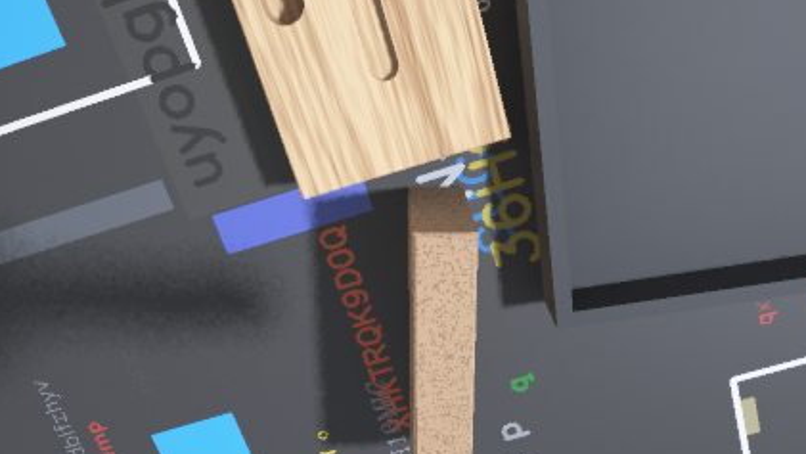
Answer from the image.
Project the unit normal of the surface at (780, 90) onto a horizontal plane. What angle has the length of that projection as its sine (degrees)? 0
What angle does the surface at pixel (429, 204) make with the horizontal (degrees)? 90
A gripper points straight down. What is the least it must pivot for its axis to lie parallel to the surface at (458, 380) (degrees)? 90
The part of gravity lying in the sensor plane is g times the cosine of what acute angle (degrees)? 73
